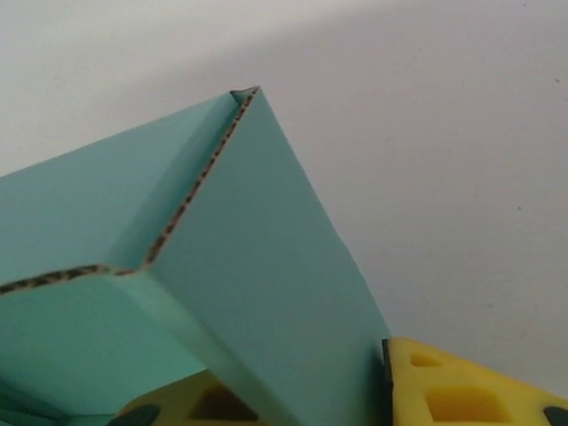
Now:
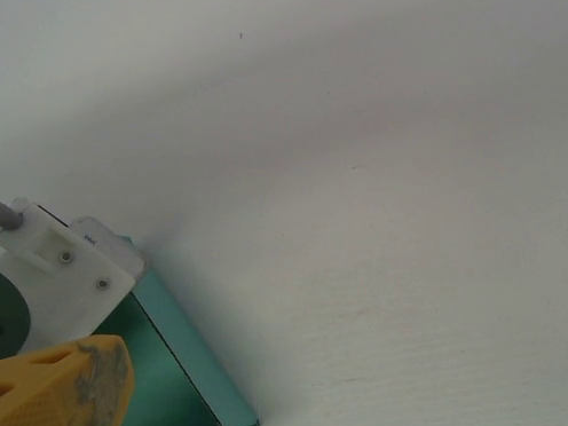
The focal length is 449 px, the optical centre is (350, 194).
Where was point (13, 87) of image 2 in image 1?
[123, 48]
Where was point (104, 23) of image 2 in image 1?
out of view
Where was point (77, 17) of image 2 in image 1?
out of view
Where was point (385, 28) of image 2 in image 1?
out of view
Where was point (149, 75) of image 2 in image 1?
[352, 104]
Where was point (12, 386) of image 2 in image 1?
on the gripper
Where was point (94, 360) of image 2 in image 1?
on the gripper
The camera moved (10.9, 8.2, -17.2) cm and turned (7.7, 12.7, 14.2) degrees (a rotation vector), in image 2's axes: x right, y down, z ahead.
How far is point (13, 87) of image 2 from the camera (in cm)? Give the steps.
Match in image 1: (123, 48)
Lens distortion: small
Corrected for the turn = (123, 48) rotated by (-7.7, -12.7, -14.2) degrees = (-38, 174)
Disparity in y = 174 − 87 = 87 px
Pixels from centre = 174 − 194 = -20 px
Depth = (focal length × move down − pixels from centre × move ahead) ÷ disparity = (449 × 8.2 − (-20) × (-17.2)) ÷ 87 = (3681.8 − 344) ÷ 87 = 3337.8 ÷ 87 = 38.4 cm
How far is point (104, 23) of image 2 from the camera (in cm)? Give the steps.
Match in image 1: out of view, so can't triangulate
Estimated depth ≈ 35.3 cm
